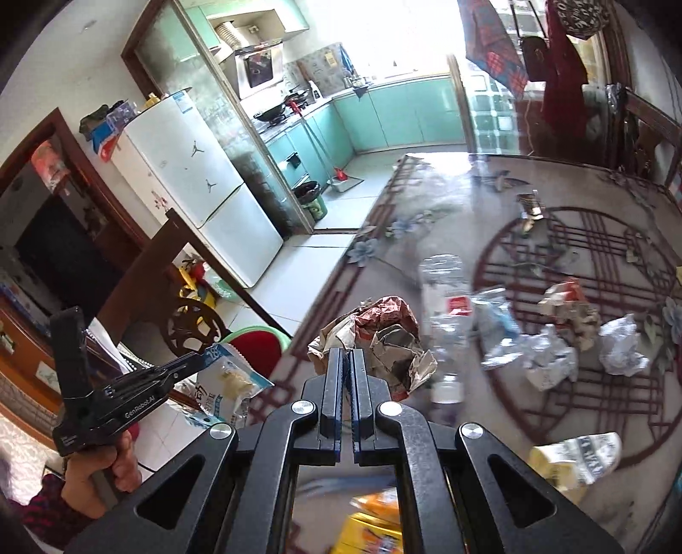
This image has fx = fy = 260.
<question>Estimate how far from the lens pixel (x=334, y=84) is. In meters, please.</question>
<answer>2.46m</answer>
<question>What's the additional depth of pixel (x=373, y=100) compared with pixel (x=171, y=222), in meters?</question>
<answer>1.55m</answer>
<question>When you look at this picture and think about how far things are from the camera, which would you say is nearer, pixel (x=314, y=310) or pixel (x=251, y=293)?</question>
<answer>pixel (x=314, y=310)</answer>
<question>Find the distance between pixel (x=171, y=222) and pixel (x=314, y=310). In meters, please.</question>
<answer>0.45m</answer>
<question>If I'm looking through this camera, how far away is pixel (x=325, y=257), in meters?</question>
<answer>1.73m</answer>
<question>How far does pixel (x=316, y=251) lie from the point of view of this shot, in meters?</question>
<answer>1.81m</answer>
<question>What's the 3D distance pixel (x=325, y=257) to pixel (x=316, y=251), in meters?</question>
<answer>0.12m</answer>
